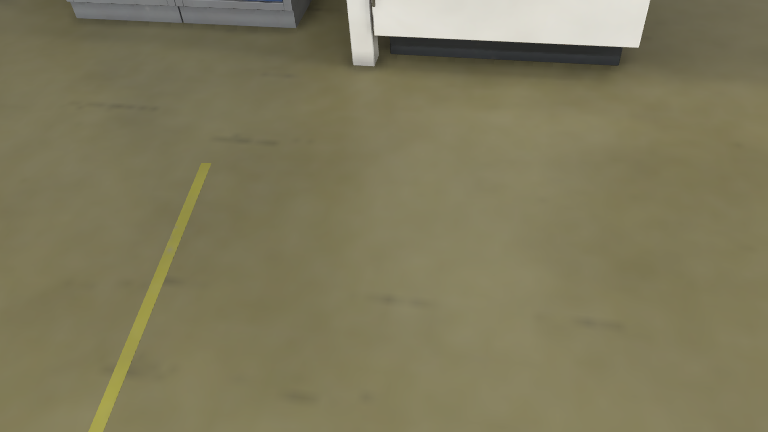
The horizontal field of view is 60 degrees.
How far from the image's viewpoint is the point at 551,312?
967 mm

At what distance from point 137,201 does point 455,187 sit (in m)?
0.57

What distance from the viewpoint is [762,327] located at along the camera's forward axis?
929mm

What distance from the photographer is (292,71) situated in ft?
4.84

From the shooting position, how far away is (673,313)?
3.130 ft

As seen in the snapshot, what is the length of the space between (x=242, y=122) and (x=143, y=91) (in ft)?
0.90

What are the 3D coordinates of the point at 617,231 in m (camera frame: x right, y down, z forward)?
(0.380, 0.025, 1.075)

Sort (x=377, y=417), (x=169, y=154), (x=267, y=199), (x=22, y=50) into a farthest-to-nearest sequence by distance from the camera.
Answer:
(x=22, y=50) > (x=169, y=154) > (x=267, y=199) > (x=377, y=417)

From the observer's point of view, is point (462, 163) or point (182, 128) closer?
point (462, 163)

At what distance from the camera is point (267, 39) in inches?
62.40

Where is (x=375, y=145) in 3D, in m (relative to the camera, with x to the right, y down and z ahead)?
(-0.016, -0.136, 1.270)

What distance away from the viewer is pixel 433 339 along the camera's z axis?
3.099 feet

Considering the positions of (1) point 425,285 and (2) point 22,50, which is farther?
(2) point 22,50

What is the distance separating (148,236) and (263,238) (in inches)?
7.89

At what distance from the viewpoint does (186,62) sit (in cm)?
152.9

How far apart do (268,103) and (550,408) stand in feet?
2.81

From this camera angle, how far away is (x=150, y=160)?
1.27 metres

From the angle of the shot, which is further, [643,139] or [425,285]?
[643,139]

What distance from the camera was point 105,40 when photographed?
1625mm

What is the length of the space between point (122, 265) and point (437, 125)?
634 millimetres

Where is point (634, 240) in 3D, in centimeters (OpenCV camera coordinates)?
(40.2, 3.9, 105.9)

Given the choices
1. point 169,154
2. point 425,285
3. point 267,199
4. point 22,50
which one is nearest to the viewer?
point 425,285

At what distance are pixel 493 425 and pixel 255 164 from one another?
66.6cm
